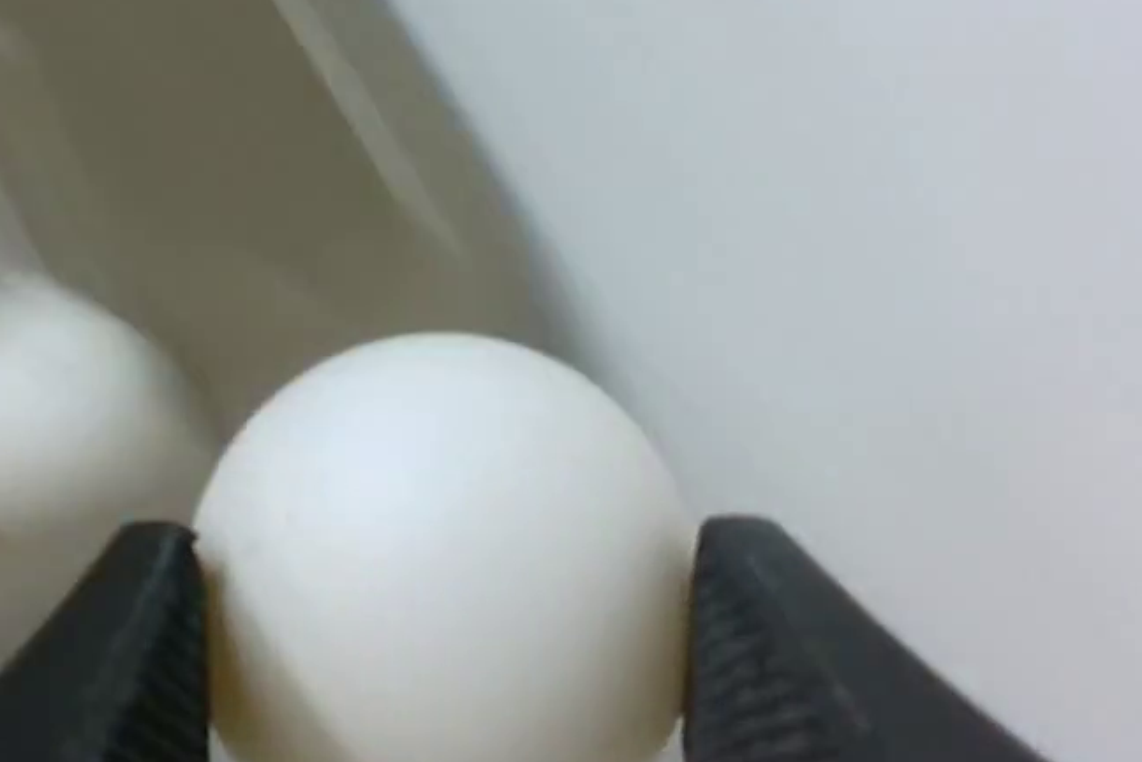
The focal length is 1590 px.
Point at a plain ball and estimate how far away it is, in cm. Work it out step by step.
Location: (441, 521)
Edges: (208, 584), (686, 584)
Apparent size = 686 - 208 = 478 px
True size ~ 3.4 cm
Distance = focal length * true size / apparent size = 1590 * 3.4 / 478 = 11.3 cm
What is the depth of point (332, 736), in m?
0.107
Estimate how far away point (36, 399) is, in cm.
27.2
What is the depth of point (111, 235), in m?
0.301
